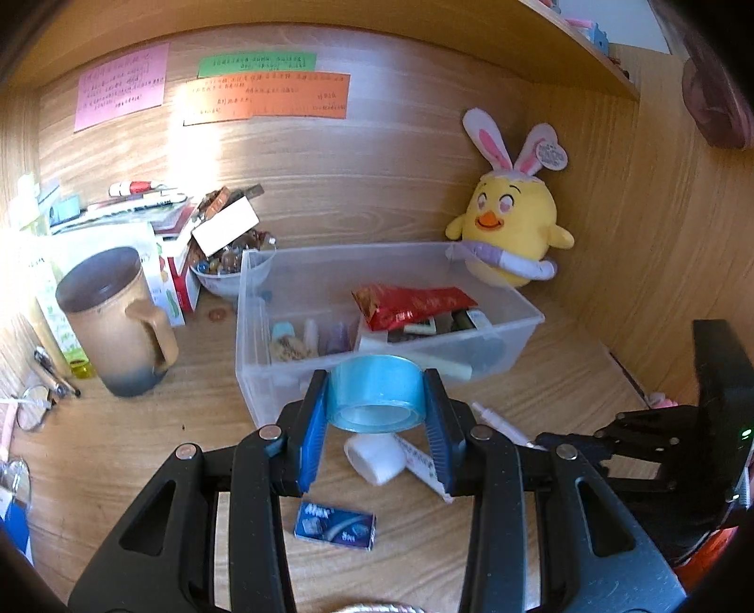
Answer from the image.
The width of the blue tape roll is 36 mm.
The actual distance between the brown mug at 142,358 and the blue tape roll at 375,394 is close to 213 mm.
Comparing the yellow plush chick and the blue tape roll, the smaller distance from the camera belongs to the blue tape roll.
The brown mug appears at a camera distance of 180 mm.
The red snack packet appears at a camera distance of 279 mm.
